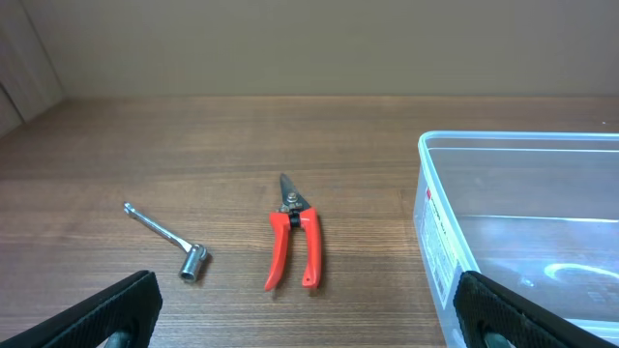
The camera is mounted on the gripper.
[request] In the camera's view, which direction should the gripper travel to reach the printed label near (437, 220), right or left? Return JSON.
[reply] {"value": "right"}
[request] Suppose a robot must pull the printed label near (437, 220), not push it, so it lines up with the image centre. Which side of the printed label near (437, 220) should the gripper hold, left or right? Return JSON.
[reply] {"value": "left"}
